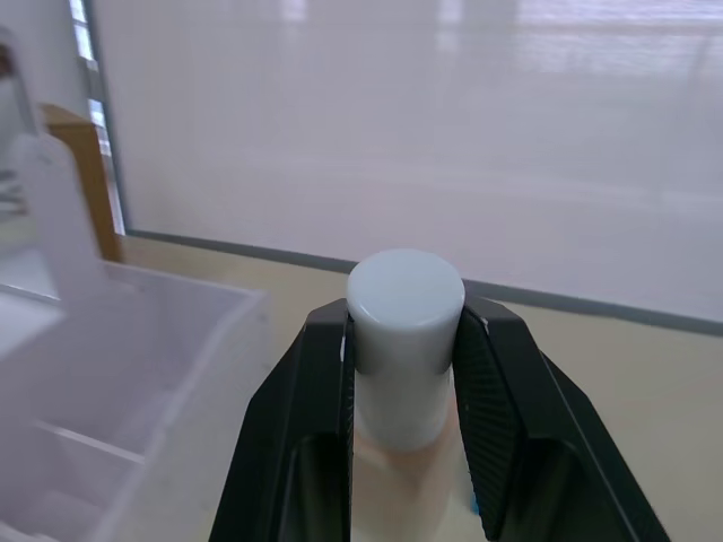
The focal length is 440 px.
**Figure out whether the surface at (221, 344) or the surface at (92, 80) is nearer the camera.**
the surface at (221, 344)

**Does the camera see the surface at (162, 435) at a greater distance than the surface at (417, 496)?**
yep

**Tell me which of the surface at (106, 95) and the surface at (357, 401) sits nearer to the lens.**
the surface at (357, 401)

**In this picture, how far from the camera is the surface at (430, 353)?**
about 0.086 meters

**Can you measure the surface at (357, 401) to the surface at (162, 435)?**
about 0.196 meters

**Estimate, in the real 3D scene, the distance from the surface at (106, 95) to the surface at (221, 344).**
about 0.748 meters

